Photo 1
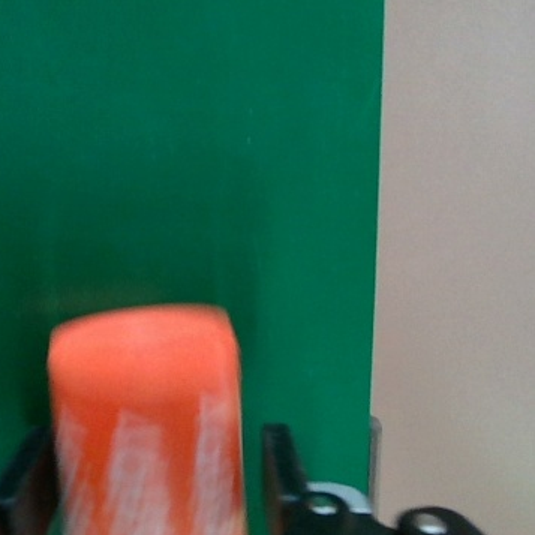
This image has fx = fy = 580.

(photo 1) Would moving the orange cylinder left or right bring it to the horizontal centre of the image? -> right
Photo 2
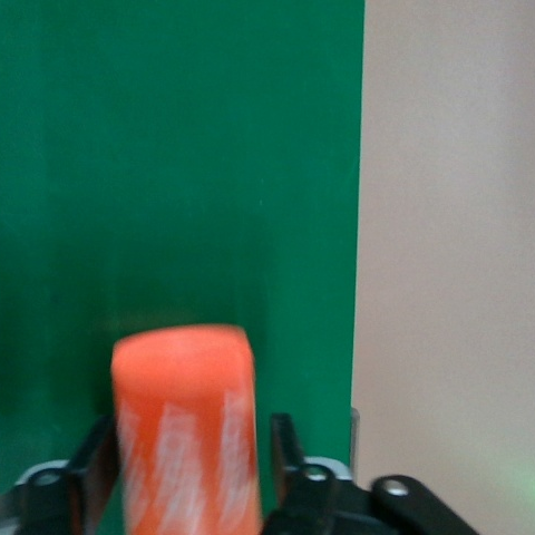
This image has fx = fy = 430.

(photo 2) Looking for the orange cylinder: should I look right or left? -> left
